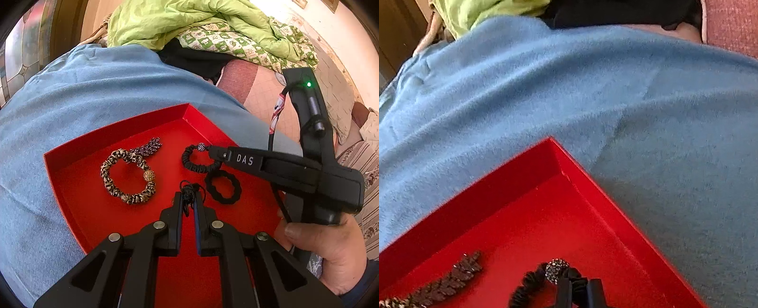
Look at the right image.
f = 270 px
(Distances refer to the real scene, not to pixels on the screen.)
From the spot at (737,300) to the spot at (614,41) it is 27.5 centimeters.
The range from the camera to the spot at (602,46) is 28.6 centimeters.
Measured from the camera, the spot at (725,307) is 11.0 centimeters away.
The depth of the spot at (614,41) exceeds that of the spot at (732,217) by 14.1 centimeters.
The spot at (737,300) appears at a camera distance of 11.0 centimeters.
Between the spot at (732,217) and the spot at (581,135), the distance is 13.1 centimeters.
